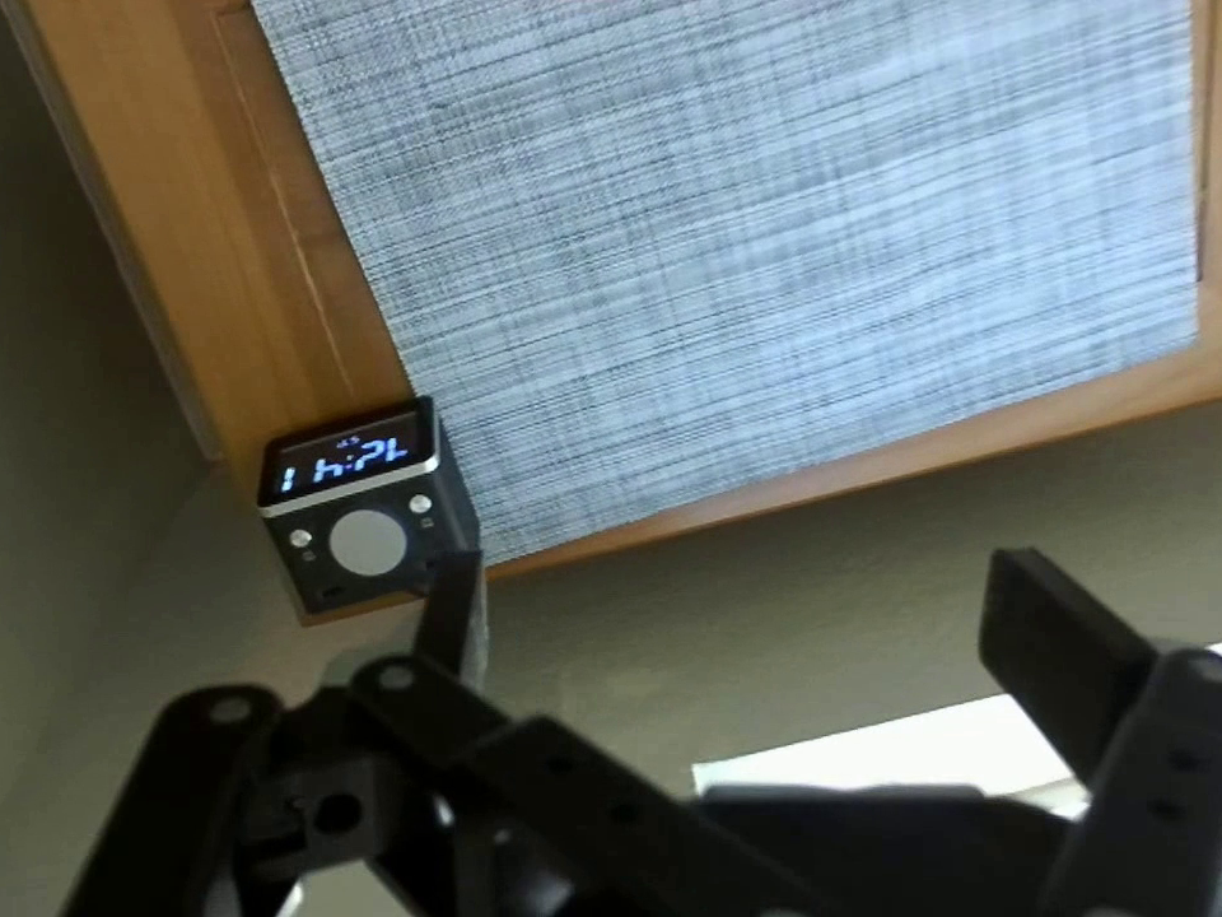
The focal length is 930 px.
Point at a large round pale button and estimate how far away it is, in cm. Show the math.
Location: (367, 536)
Opposite edges: (330, 533), (405, 552)
Size in the image = √((405 − 330)² + (552 − 533)²) = 77 px
True size ≈ 4.0 cm
Depth = focal length × true size ÷ size in the image = 930 × 4.0 ÷ 77 = 48.3 cm
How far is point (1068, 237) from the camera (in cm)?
52.2
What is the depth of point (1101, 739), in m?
0.128
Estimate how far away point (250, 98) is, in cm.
45.9
